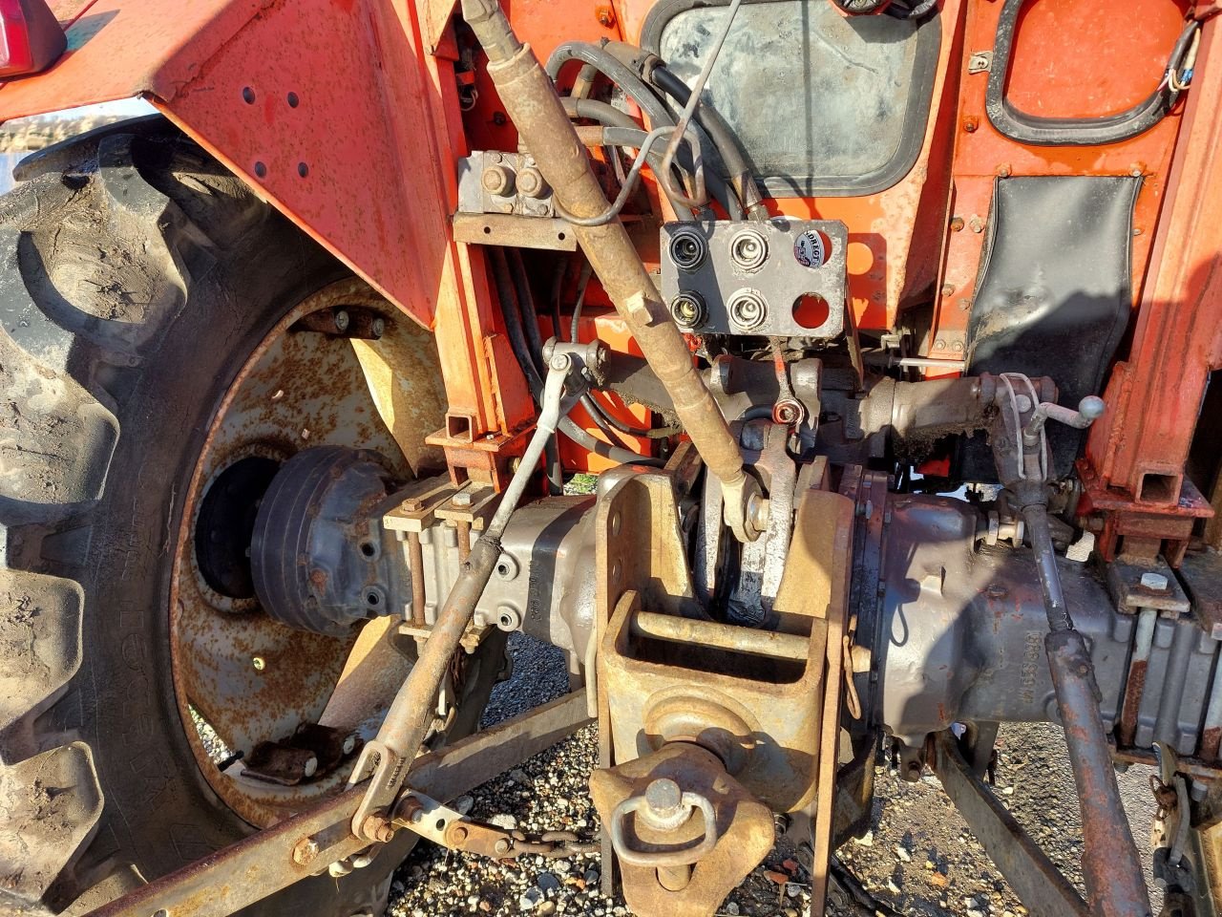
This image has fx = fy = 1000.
In this image, the depth of the rusty wheel rim located at (231, 625) is roughly 1.31 meters.
Along the camera's viewing axis, the cast metal casing located at (756, 278) is 1.09 meters out.
Looking through the camera, the black rubber flap located at (1052, 291) is about 1.18 meters away.
The camera sees the steel linkage arm located at (451, 628) at a depth of 1.05 meters.
The spot at pixel (107, 657) appears at a camera distance of 1.03 meters.
The distance from the camera to the spot at pixel (726, 235) comes out to 1.09 meters.
